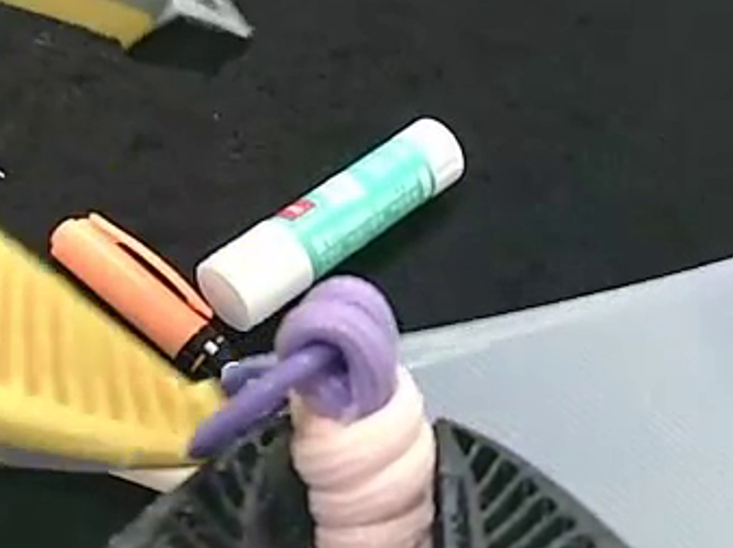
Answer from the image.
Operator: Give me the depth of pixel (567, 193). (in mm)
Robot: ~302mm.
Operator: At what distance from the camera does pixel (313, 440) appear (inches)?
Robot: ~4.6in.
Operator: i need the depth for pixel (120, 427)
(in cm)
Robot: ~12.0cm.
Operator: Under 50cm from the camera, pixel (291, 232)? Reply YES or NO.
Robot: YES.
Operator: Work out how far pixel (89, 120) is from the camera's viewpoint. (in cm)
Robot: ~27.1cm.
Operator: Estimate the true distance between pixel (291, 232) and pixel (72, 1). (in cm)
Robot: ~10.1cm.
